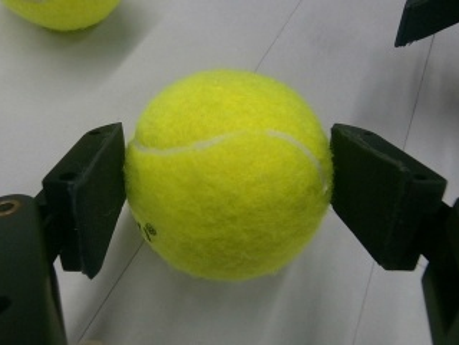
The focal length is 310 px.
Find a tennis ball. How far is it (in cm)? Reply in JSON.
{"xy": [228, 168], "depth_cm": 6.6}
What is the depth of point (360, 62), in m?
0.197
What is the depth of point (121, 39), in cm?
16.1
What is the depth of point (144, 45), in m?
0.163
